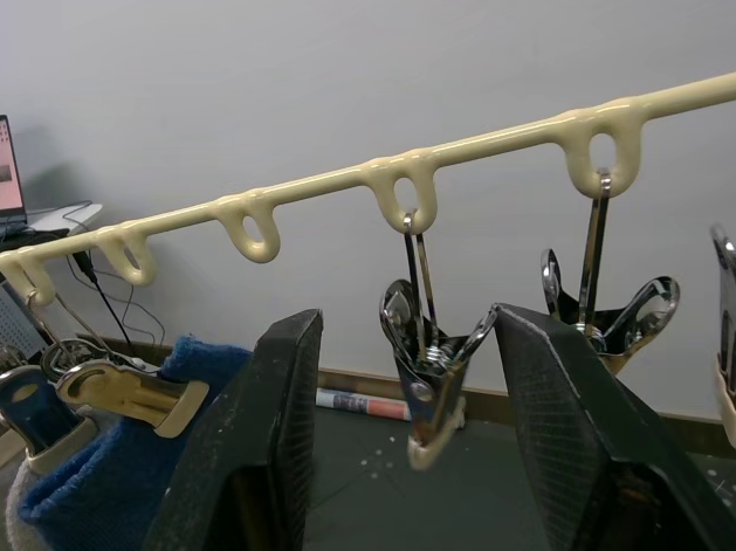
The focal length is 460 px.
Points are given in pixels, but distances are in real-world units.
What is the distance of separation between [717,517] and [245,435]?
0.197 feet

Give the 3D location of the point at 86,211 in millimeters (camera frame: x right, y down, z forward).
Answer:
(-605, -138, 971)

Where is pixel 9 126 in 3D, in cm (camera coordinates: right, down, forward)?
(-81.8, -33.9, 102.8)

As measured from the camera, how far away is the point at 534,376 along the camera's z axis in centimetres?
8.3

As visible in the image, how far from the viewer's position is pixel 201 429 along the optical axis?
2.68 inches

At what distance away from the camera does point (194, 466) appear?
6.2 centimetres

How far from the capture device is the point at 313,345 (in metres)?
0.094

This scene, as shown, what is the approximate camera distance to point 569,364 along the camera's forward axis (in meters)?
0.072

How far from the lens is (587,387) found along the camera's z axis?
0.223 feet

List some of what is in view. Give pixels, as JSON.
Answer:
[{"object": "free metal clip", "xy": [433, 369]}]

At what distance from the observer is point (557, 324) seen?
0.085m

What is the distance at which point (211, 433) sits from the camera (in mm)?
66
